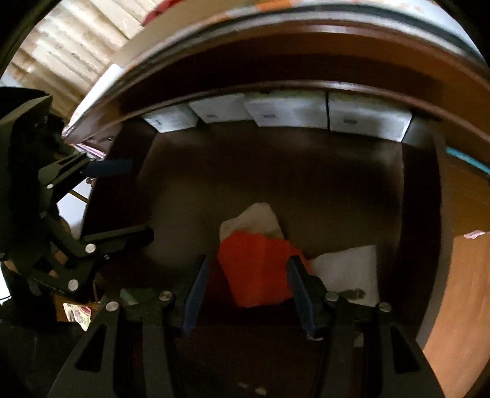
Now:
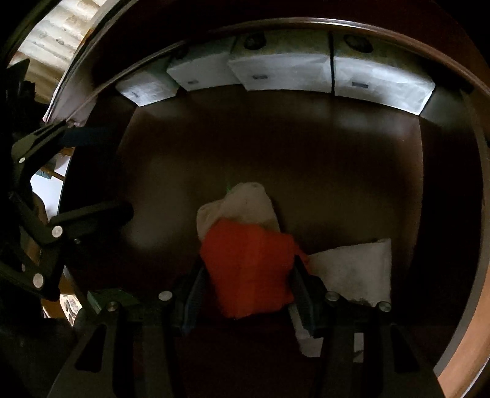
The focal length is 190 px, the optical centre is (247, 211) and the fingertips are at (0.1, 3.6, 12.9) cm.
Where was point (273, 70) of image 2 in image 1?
[280, 111]
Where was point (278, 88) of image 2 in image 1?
[285, 125]
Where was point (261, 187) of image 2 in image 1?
[268, 205]
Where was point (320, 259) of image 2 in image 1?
[319, 262]
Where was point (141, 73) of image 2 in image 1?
[165, 107]
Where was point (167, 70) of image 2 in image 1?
[189, 104]
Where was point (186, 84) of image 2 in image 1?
[205, 117]
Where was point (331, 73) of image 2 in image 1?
[326, 113]
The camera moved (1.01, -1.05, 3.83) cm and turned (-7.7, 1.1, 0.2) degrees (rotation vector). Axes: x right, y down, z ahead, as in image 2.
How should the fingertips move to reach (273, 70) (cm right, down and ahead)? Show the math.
Match in image 1: (280, 111)
Lens distortion: too large to triangulate
Depth by eye: about 13.5 cm
Right of the camera: about 2.3 cm
Down from the camera: about -12.8 cm
From the fingertips = (right, down, depth) - fingertips = (2.3, -12.8, 13.5) - (0.1, 3.6, 12.9) = (2.2, -16.4, 0.6) cm
Between the fingers? no
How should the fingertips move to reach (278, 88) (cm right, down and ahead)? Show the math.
Match in image 1: (285, 125)
Lens distortion: too large to triangulate
Depth by eye: about 16.0 cm
Right of the camera: about 3.1 cm
Down from the camera: about -12.4 cm
From the fingertips = (right, down, depth) - fingertips = (3.1, -12.4, 16.0) - (0.1, 3.6, 12.9) = (3.0, -16.0, 3.1) cm
Between the fingers? no
